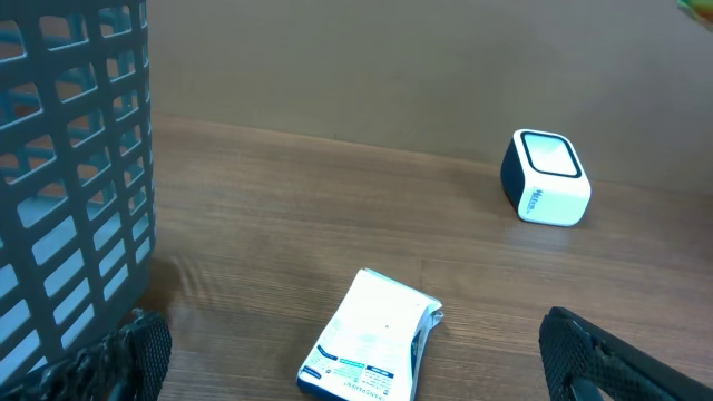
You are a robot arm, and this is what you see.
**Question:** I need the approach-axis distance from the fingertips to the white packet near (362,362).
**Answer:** roughly 10.5 centimeters

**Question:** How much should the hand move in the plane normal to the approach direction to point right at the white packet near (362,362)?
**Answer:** right: 0.4 centimeters, down: 13.8 centimeters

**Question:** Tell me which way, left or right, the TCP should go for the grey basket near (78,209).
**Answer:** left

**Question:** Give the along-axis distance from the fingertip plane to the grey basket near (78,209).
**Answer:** roughly 9.6 centimeters

